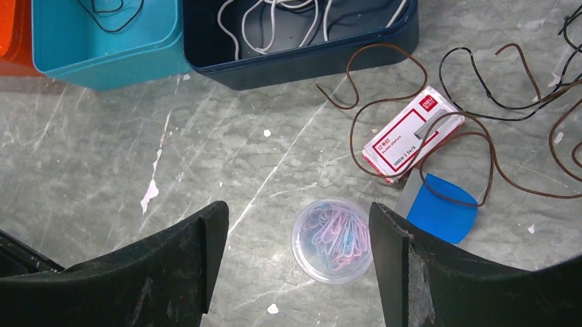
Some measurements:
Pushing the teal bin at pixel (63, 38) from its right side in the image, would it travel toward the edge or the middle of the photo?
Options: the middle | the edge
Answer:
the edge
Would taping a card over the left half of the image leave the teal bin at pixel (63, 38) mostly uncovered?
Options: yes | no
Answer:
no
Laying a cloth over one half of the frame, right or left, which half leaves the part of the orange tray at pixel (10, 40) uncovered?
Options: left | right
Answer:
right
